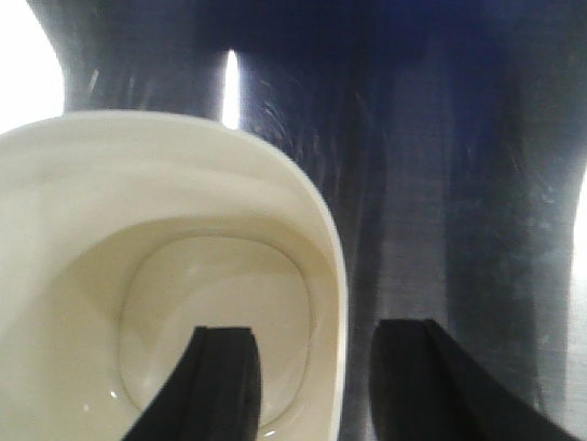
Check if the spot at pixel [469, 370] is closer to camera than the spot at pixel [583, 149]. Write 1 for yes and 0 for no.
1
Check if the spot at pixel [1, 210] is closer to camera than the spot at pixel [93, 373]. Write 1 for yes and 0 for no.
1
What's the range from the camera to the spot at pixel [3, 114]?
25.3 centimetres
